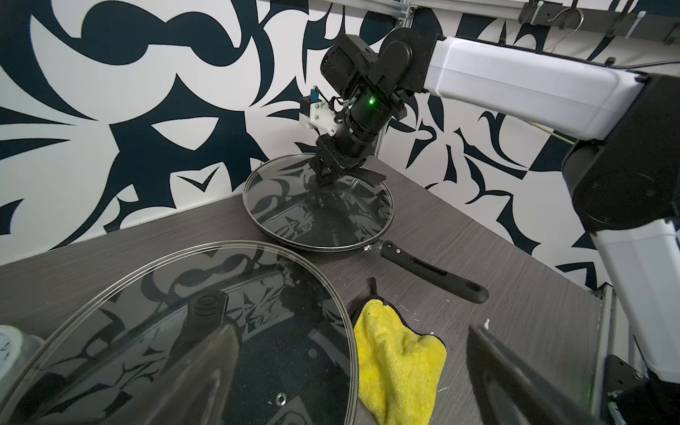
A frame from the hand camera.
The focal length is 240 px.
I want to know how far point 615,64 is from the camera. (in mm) 430
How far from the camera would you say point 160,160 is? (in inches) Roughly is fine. 19
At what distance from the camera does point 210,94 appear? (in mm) 483
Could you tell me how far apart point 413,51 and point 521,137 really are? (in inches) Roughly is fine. 19
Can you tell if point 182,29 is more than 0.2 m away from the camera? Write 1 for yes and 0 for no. 1
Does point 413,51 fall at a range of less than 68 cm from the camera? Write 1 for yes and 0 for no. 1
